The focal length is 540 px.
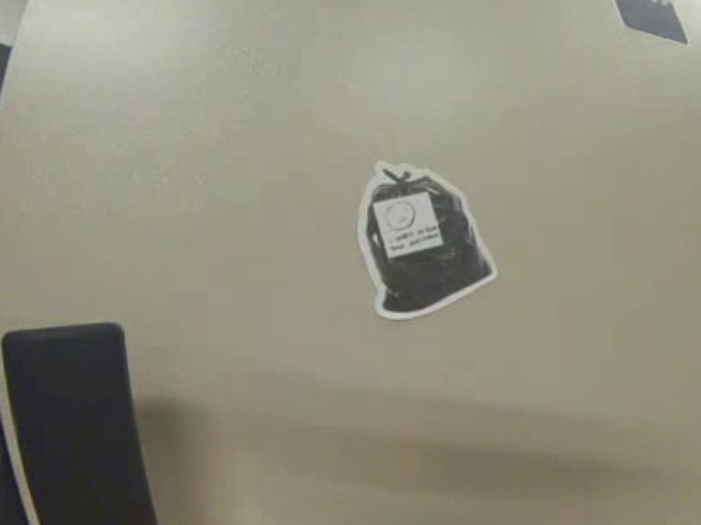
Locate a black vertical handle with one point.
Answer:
(85, 483)

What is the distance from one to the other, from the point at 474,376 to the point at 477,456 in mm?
29

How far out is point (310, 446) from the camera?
149 millimetres

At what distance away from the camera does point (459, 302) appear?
6.34 inches

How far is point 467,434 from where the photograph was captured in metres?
0.154

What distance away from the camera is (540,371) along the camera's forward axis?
16.0 centimetres

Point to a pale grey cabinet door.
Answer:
[396, 96]

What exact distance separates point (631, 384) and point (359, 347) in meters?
0.094

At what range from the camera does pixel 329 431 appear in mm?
150

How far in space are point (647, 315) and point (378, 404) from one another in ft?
0.329

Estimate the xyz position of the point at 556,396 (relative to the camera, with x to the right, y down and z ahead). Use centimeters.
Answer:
(6.5, 4.8, 15.9)

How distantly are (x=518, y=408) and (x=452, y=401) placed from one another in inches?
0.86

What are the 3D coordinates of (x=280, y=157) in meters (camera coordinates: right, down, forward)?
(-0.022, -0.037, 0.164)

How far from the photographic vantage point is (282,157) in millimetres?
164

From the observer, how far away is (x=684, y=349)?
16.7 cm

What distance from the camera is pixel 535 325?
16.2 centimetres
